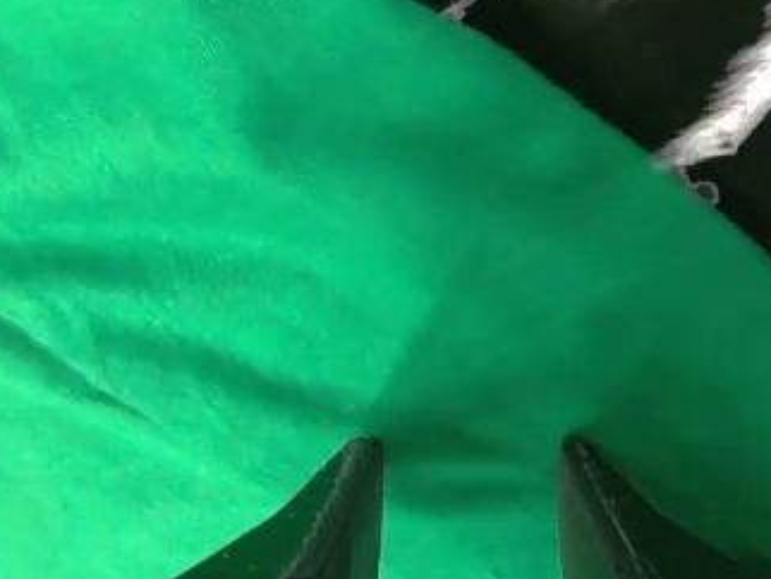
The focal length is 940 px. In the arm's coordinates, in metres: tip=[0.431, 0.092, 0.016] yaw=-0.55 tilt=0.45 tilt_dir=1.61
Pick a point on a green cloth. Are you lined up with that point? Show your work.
Green cloth: at (111, 206)
Where the gripper would land: (475, 442)
Offset right in the picture ≈ -0.060 m
Offset up in the picture ≈ 0.036 m
Picture right, in the arm's axes = (cos(yaw), sin(yaw)) = (cos(-0.55), sin(-0.55)) = (0.853, -0.523)
Picture up, in the arm's axes = (-sin(yaw), cos(yaw)) = (0.523, 0.853)
Move = offset right × picture right + offset up × picture up = -0.060 × (0.853, -0.523) + 0.036 × (0.523, 0.853) = (-0.032, 0.062) m
New position = tip + move = (0.431, 0.092) + (-0.032, 0.062) = (0.399, 0.154) m
Length of the move = √((-0.032)² + 0.062²) = 0.070 m
Lined up (within 0.02 m)? 0.070 ≥ 0.02, so no
